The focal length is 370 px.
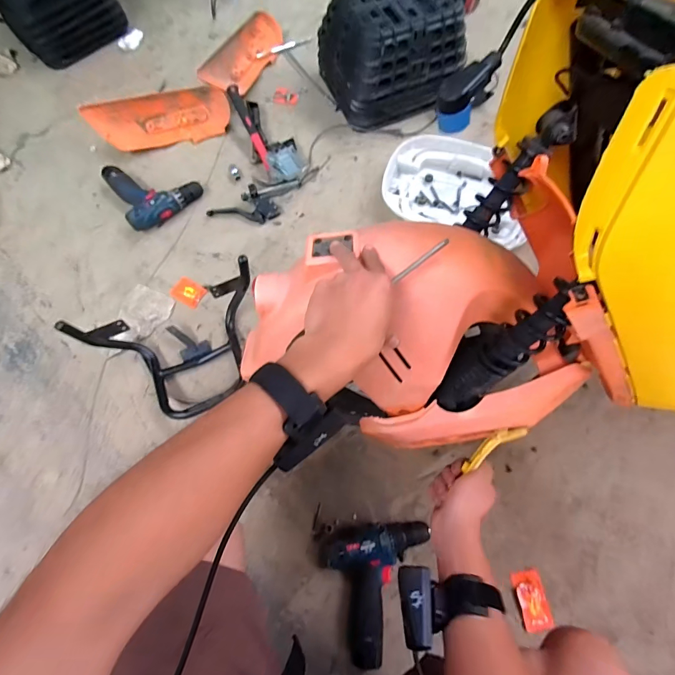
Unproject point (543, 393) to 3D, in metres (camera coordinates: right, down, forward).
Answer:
(0.246, 0.067, 0.447)

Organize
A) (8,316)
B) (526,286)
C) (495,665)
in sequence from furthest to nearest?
1. (8,316)
2. (526,286)
3. (495,665)

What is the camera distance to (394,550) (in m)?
0.63

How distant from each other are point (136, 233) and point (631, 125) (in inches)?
35.99

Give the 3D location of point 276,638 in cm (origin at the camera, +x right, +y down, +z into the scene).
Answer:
(-10.1, 49.6, 61.5)

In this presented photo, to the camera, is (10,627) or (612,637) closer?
(10,627)

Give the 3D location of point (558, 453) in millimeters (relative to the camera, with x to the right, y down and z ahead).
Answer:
(431, 225, 726)

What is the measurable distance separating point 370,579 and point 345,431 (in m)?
0.25

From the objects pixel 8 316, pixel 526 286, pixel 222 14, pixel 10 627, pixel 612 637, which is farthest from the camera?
pixel 222 14

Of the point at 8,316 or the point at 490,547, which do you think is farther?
the point at 8,316

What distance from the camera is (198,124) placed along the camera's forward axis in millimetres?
966

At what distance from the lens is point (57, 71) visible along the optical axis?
40.73 inches

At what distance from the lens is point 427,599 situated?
38.1 centimetres

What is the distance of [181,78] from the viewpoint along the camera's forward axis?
105.5 centimetres

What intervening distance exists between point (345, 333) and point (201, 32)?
1.22 meters

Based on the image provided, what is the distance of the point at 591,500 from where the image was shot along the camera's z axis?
2.313ft

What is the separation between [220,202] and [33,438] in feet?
2.08

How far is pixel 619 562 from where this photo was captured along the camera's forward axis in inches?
26.60

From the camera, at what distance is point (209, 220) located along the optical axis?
2.916 feet

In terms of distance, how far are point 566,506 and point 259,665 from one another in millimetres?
597

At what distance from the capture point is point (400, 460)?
722mm

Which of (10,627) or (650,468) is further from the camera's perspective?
(650,468)

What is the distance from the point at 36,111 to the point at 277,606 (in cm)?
129.9
